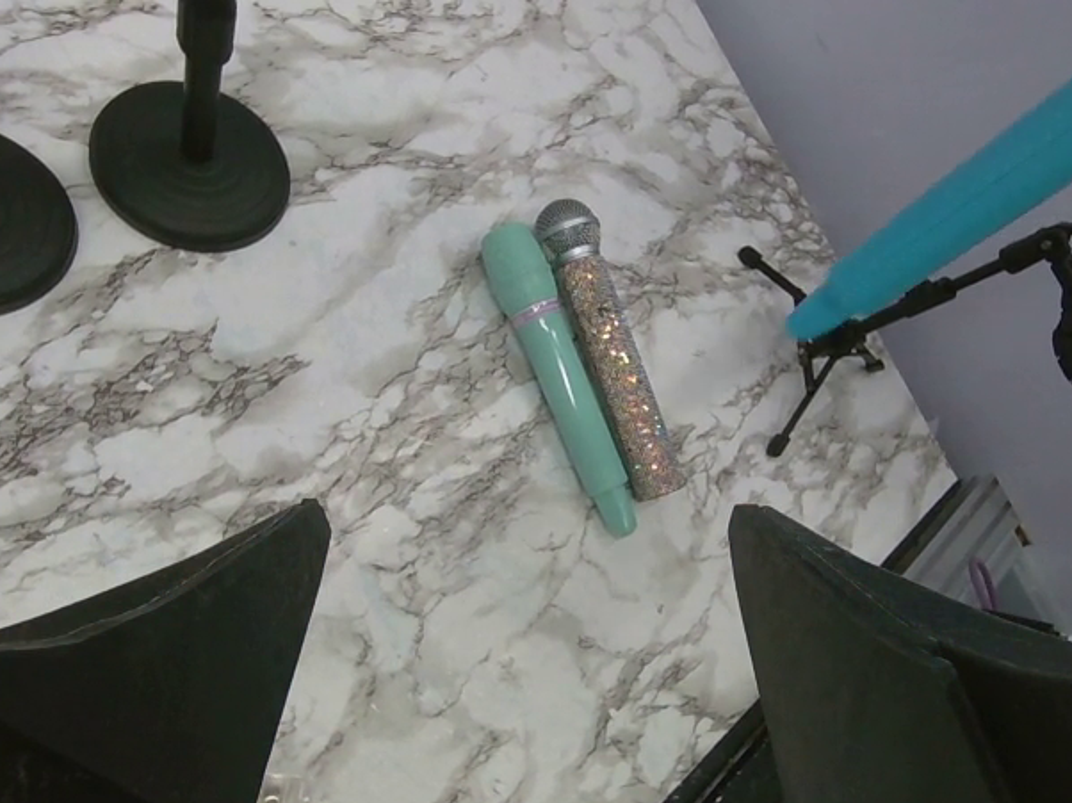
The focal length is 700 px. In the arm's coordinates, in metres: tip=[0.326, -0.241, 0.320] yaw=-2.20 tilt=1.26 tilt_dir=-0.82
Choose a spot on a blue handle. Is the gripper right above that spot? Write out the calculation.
Blue handle: pixel (967, 187)
Where the gripper would land: (294, 620)
Offset right in the picture ≈ 0.211 m
Offset up in the picture ≈ 0.169 m
Picture right, in the arm's axes = (cos(yaw), sin(yaw)) = (cos(-2.20), sin(-2.20)) = (-0.589, -0.808)
Picture up, in the arm's axes = (-sin(yaw), cos(yaw)) = (0.808, -0.589)
Move = offset right × picture right + offset up × picture up = 0.211 × (-0.589, -0.808) + 0.169 × (0.808, -0.589) = (0.012, -0.270) m
New position = tip + move = (0.326, -0.241) + (0.012, -0.270) = (0.338, -0.511) m
Length of the move = √(0.012² + (-0.270)²) = 0.270 m
Lined up (within 0.02 m)? 0.270 ≥ 0.02, so no
